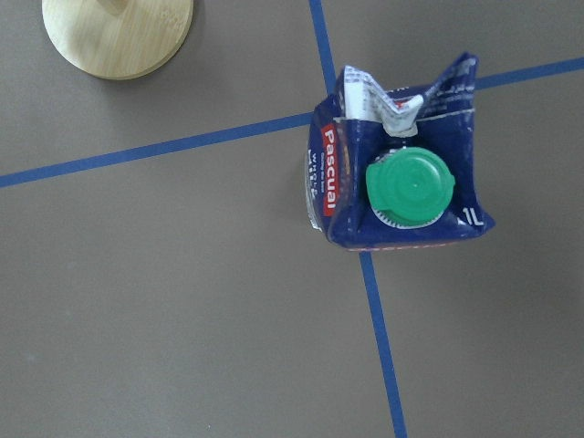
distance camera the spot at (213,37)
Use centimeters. 36.6
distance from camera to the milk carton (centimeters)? 16.8
